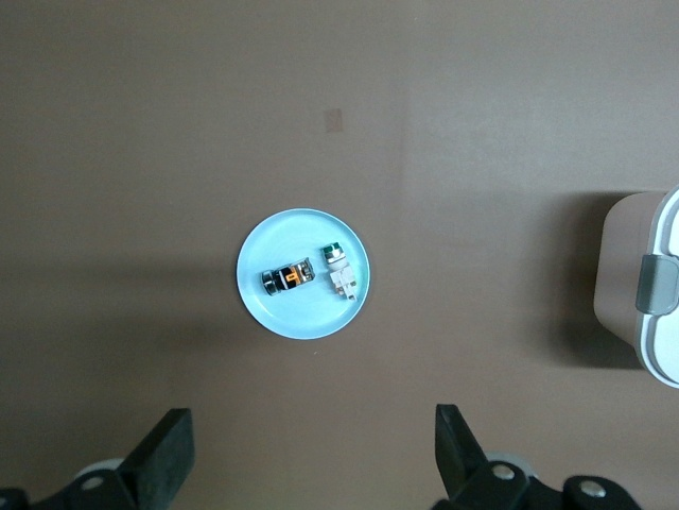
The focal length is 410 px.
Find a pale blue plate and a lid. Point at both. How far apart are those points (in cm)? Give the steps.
Pale blue plate: pixel (305, 312), depth ≈ 59.1 cm
Lid: pixel (659, 276), depth ≈ 43.0 cm
Offset in the image plane ≈ 39.3 cm
Depth offset = 59.1 − 43.0 = 16.1 cm
Total distance = √(offset in the image plane² + depth offset²) = √(39.3² + 16.1²) = 42.5 cm
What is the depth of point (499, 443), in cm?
62.5
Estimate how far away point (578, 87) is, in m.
0.54
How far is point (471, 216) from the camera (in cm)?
57.1
